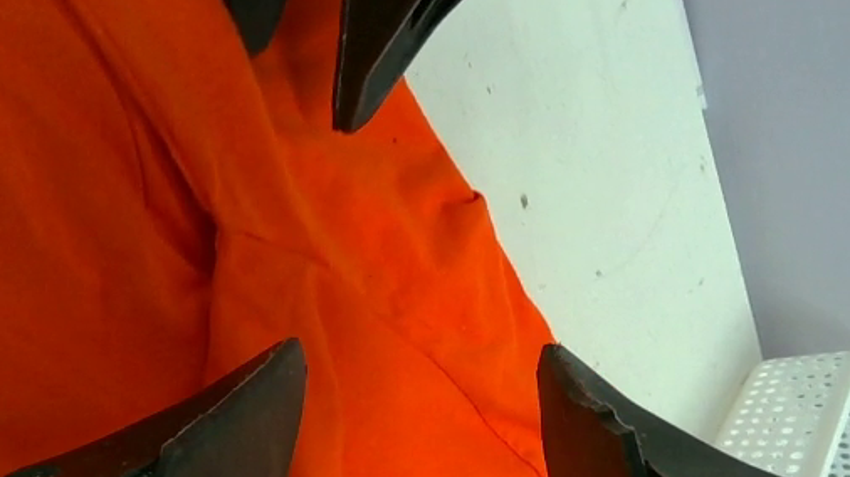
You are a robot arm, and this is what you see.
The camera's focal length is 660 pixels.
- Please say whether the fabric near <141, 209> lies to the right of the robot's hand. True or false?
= false
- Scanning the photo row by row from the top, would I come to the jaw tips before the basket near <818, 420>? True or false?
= true
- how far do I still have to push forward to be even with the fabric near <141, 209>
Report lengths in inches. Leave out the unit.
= 2.0
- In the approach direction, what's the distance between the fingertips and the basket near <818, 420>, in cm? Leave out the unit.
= 11.5
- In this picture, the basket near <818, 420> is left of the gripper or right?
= right
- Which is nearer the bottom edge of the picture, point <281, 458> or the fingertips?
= point <281, 458>
